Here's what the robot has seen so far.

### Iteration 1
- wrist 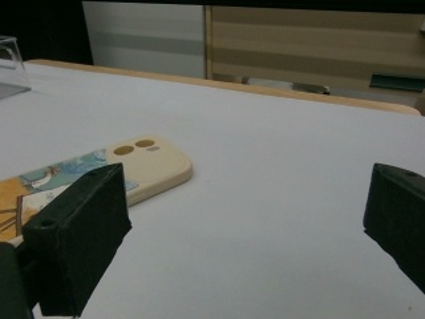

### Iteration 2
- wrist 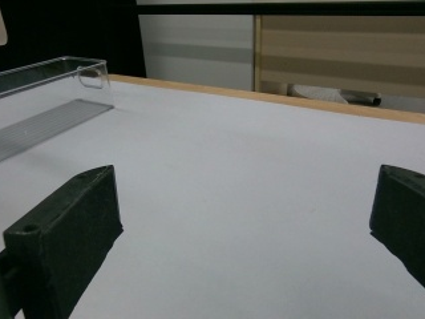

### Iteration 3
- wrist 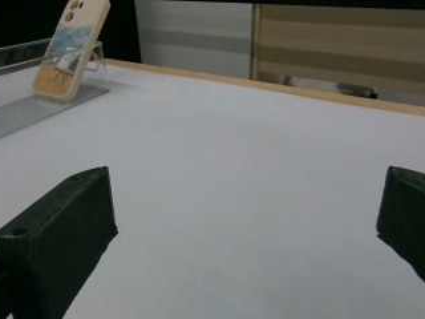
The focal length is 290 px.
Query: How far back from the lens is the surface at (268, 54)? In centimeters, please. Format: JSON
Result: {"value_cm": 148.3}
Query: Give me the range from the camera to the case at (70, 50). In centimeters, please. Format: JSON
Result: {"value_cm": 40.1}
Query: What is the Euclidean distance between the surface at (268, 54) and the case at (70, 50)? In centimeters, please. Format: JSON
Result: {"value_cm": 125.1}
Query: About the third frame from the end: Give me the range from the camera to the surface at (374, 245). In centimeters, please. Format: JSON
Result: {"value_cm": 18.5}
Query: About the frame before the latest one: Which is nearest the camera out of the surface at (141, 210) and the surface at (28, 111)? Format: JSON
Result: {"value": "surface at (141, 210)"}
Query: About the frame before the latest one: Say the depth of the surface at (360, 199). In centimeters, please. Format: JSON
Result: {"value_cm": 25.0}
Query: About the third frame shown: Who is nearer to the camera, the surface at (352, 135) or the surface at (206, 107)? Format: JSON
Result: {"value": "surface at (352, 135)"}
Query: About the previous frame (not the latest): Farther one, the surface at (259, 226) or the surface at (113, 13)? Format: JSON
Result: {"value": "surface at (113, 13)"}
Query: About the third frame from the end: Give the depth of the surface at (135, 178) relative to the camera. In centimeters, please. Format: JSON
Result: {"value_cm": 23.1}
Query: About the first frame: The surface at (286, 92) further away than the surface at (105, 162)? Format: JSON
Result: {"value": true}
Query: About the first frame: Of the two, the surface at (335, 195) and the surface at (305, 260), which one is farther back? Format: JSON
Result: {"value": "surface at (335, 195)"}
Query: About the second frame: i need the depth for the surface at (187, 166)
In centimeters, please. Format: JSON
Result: {"value_cm": 31.0}
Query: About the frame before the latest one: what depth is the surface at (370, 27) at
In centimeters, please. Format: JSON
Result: {"value_cm": 120.0}
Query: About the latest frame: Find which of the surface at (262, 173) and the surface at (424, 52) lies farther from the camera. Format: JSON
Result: {"value": "surface at (424, 52)"}
